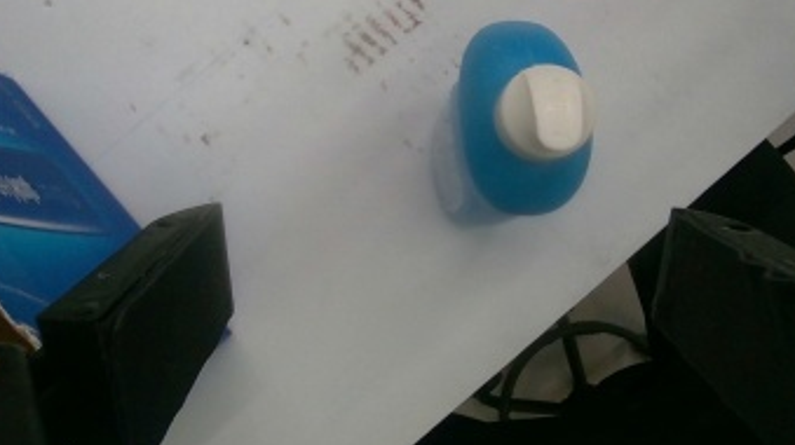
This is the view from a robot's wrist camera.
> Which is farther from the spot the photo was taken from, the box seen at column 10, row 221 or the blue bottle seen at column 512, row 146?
It's the box.
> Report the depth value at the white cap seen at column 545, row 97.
Around 16.6 centimetres.
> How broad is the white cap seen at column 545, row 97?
Somewhere near 3.0 centimetres.
